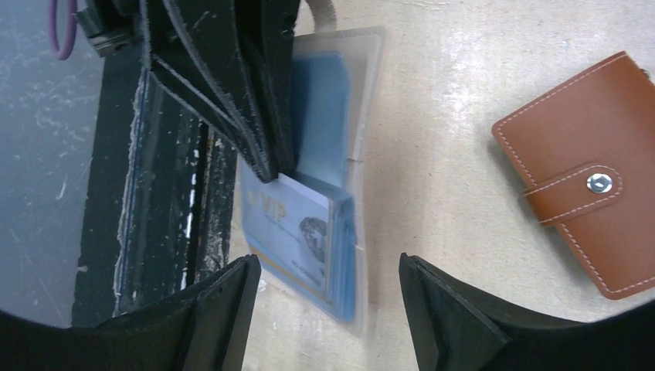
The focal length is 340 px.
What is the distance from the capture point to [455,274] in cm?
20.0

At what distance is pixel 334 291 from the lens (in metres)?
0.167

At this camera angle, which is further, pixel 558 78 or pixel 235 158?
pixel 235 158

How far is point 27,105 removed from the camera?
1.070ft

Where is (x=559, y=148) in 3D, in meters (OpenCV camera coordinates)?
(0.116, -0.021, 0.170)

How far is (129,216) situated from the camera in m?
0.275

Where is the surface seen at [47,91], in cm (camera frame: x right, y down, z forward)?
(-27.5, -9.5, 31.9)

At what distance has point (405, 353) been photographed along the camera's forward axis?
0.674 feet

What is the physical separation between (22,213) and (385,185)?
344 mm

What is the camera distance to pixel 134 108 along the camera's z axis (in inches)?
11.13

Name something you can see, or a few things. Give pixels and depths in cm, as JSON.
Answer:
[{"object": "brown wallet", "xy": [588, 186], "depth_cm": 16.2}]

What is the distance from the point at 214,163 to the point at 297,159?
11.7 cm

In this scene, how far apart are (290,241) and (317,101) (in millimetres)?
75

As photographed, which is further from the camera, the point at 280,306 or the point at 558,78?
the point at 280,306

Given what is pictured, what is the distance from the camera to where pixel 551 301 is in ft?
0.603

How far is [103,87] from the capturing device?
29.5 cm

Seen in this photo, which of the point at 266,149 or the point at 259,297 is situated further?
the point at 259,297

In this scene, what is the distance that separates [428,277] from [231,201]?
0.604 feet
